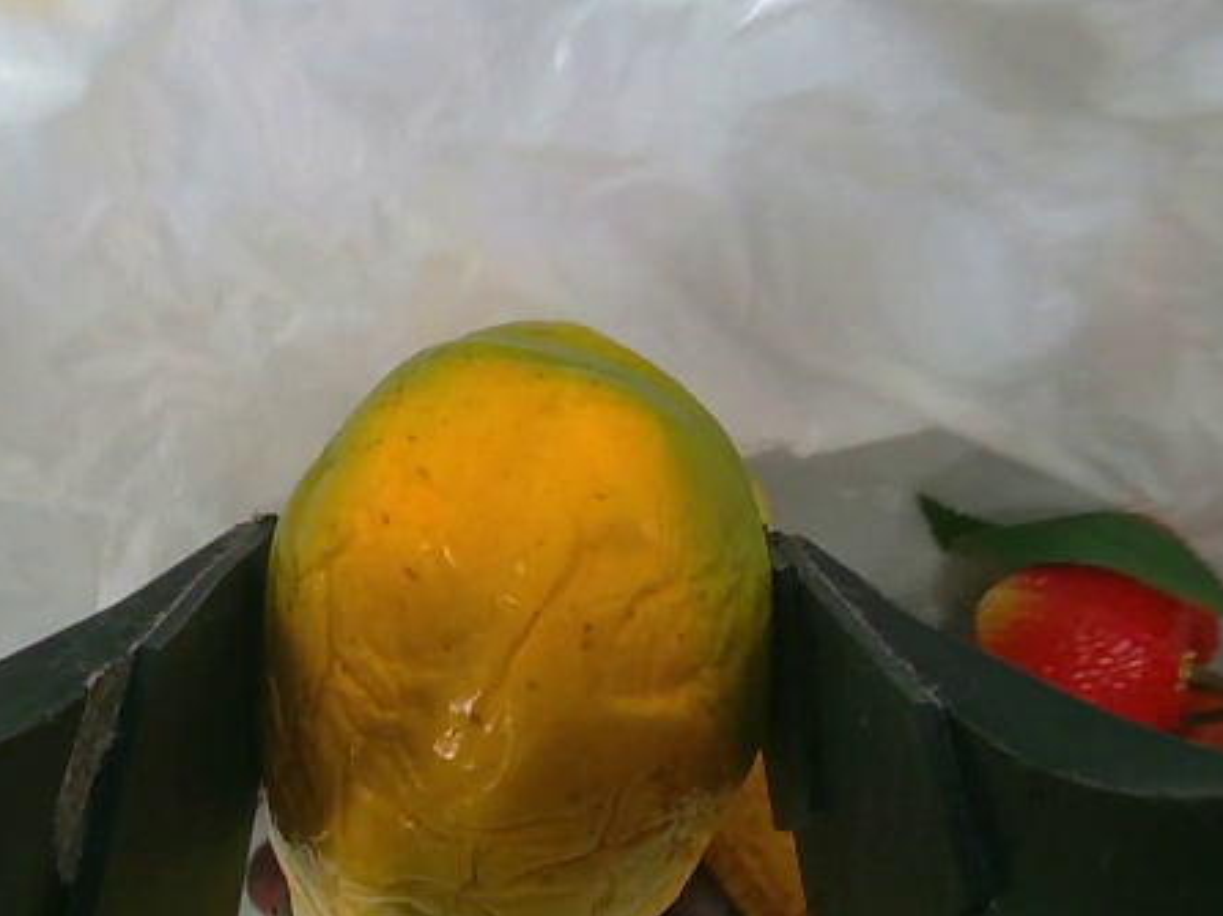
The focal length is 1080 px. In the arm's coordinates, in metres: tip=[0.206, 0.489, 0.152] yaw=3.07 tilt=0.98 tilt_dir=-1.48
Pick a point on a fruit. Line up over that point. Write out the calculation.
Fruit: pixel (522, 558)
Where the gripper would land: (527, 563)
Gap right in the image ≈ 0.012 m
Gap up in the image ≈ 0.002 m
Image right, in the arm's axes = (cos(yaw), sin(yaw)) = (cos(3.07), sin(3.07)) = (-0.997, 0.072)
Image up, in the arm's axes = (-sin(yaw), cos(yaw)) = (-0.072, -0.997)
Move = gap right × image right + gap up × image up = 0.012 × (-0.997, 0.072) + 0.002 × (-0.072, -0.997) = (-0.012, -0.001) m
New position = tip + move = (0.206, 0.489) + (-0.012, -0.001) = (0.194, 0.488) m
Distance to move = √((-0.012)² + (-0.001)²) = 0.012 m
Lined up before moving (within 0.02 m)? 0.012 < 0.02, so yes
